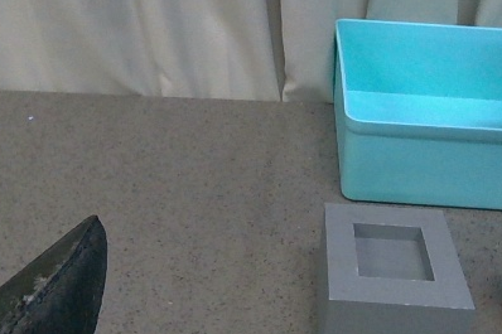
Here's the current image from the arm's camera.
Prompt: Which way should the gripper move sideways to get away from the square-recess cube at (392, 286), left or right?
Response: left

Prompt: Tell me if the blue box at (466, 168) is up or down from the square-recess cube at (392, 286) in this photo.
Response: up

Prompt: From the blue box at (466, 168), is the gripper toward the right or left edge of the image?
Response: left

